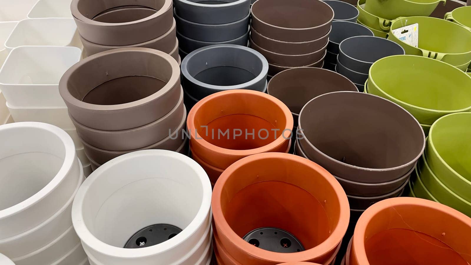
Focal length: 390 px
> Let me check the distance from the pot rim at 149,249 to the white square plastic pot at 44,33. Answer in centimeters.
55.1 cm.
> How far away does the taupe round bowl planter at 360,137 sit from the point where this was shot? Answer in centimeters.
67.9 cm.
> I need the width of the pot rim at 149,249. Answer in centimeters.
16.7 cm.
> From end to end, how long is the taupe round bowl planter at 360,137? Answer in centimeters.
20.8 cm.
